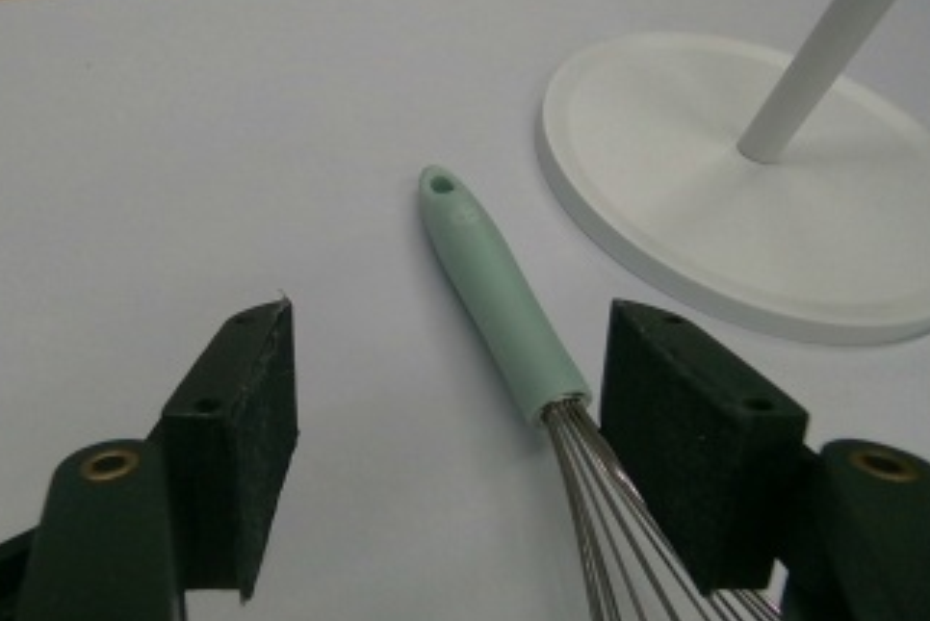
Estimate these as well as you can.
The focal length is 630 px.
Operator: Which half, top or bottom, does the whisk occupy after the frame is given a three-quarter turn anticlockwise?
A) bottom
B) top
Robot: A
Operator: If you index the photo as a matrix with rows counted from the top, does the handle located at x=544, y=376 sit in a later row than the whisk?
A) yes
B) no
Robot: B
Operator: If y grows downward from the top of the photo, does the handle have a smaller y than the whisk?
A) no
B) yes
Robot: B
